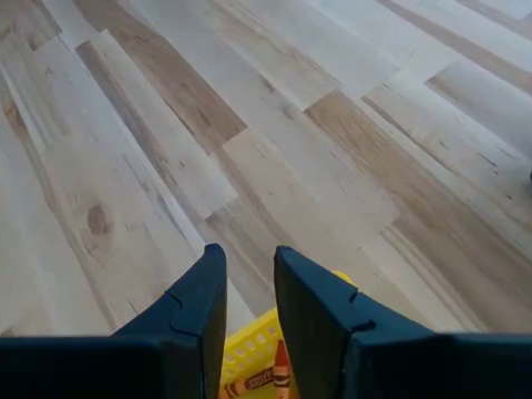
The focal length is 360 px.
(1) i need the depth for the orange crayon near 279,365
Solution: approx. 21.0 cm
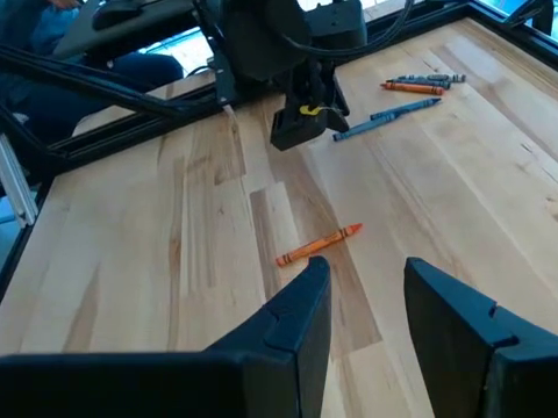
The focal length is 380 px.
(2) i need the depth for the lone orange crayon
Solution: approx. 37.3 cm
